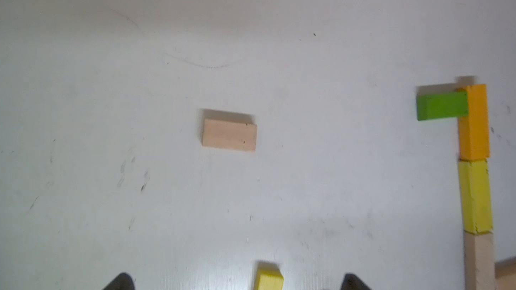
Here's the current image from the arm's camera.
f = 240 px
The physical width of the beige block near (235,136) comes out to 27 millimeters.
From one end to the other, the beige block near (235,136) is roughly 58 millimeters.
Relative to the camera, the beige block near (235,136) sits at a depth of 255 millimeters.
